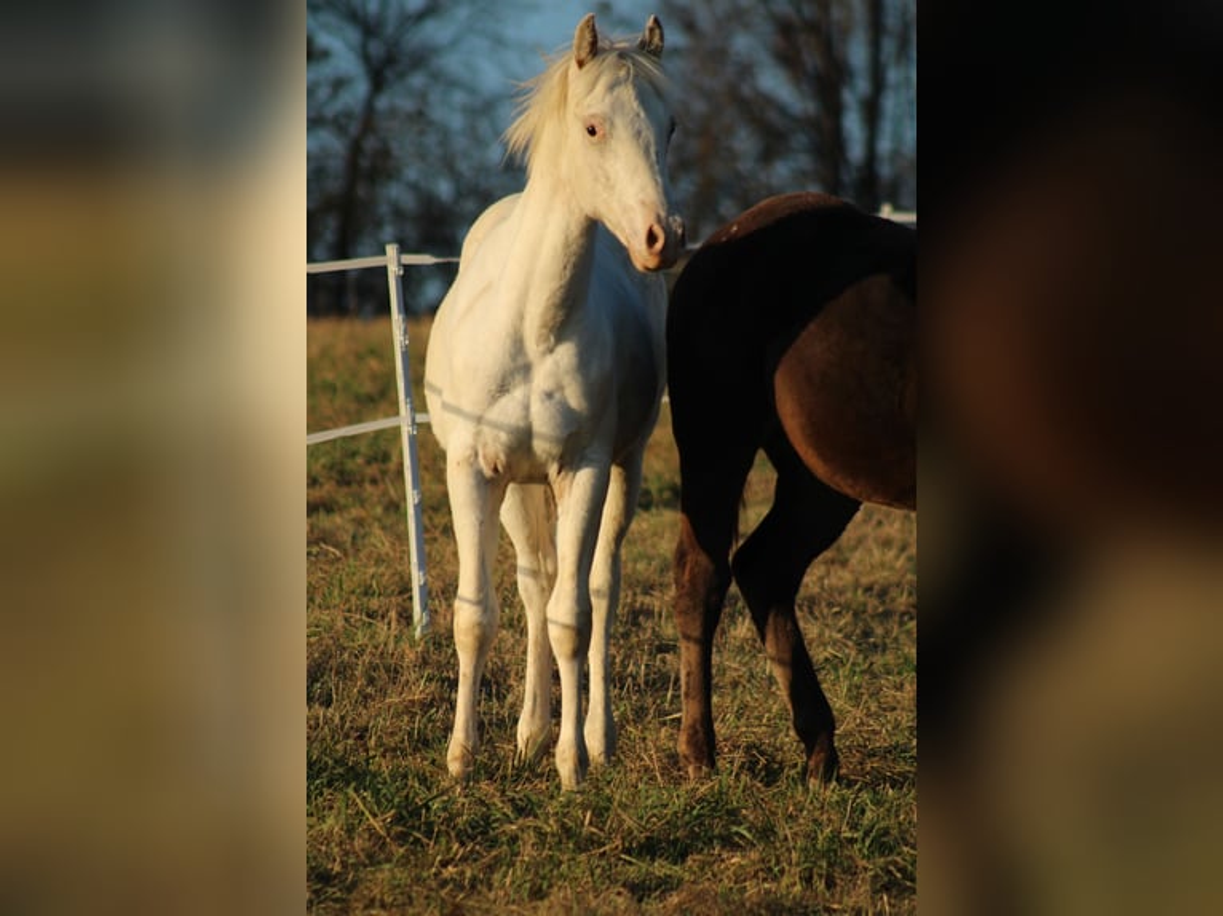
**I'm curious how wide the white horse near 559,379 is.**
About 0.53 metres.

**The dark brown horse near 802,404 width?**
About 0.53 metres.

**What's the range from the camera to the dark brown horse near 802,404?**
About 4.24 metres.

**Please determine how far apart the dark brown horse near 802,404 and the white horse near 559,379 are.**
About 0.55 metres.

